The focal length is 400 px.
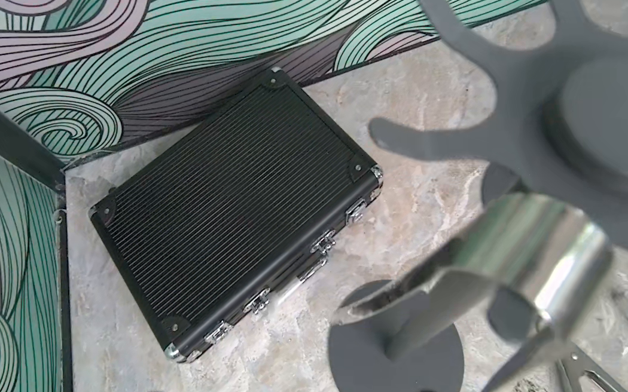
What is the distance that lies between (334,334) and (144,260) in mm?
229

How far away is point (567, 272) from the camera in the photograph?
0.072m

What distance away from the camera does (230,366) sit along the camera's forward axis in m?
0.457

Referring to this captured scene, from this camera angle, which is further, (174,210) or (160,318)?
(174,210)

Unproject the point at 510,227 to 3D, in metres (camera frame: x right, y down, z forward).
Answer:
(0.036, 0.005, 0.078)

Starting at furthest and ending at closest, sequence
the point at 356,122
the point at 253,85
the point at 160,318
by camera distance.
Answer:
the point at 356,122
the point at 253,85
the point at 160,318

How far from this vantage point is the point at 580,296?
7.4 cm

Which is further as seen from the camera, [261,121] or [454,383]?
[261,121]

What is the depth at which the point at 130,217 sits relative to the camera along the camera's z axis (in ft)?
1.554

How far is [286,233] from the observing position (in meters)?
0.453

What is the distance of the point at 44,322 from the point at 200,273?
235mm

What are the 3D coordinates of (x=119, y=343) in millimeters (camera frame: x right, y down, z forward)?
(-232, 164, 473)

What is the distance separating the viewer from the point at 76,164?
590mm

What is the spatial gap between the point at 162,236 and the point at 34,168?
0.252m

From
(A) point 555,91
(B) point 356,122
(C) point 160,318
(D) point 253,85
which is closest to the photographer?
(A) point 555,91

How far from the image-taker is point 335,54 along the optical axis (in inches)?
23.35

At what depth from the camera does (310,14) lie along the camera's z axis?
0.523 m

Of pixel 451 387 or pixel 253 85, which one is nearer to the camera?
pixel 451 387

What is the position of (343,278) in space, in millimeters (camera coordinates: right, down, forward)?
(33, 92, 487)

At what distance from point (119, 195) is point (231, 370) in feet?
0.777

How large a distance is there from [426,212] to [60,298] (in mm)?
488

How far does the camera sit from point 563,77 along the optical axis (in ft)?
0.281

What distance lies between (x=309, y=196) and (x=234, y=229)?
93 mm
